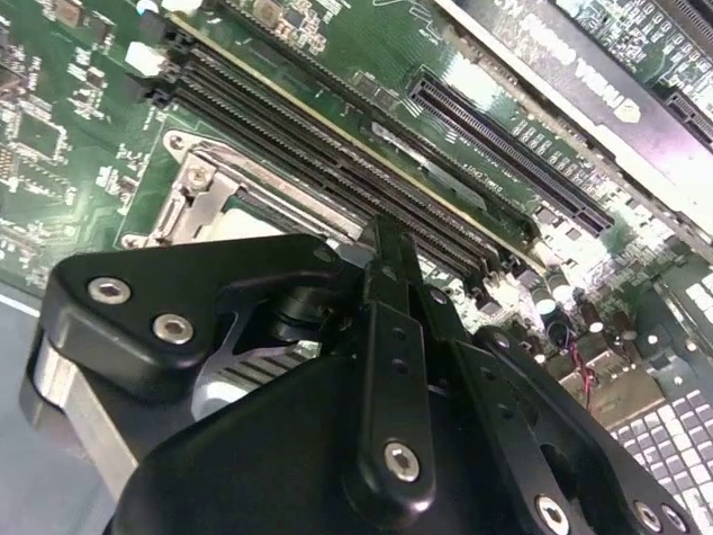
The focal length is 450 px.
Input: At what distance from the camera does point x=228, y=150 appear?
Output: Roughly 6.6 inches from the viewpoint.
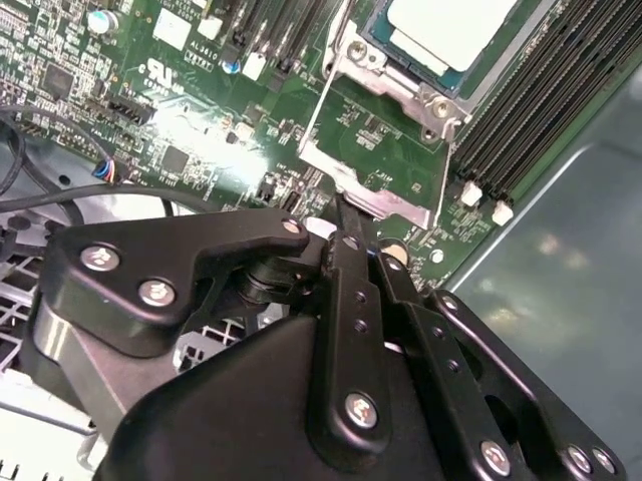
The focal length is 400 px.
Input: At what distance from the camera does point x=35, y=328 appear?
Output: Roughly 2.9 inches from the viewpoint.
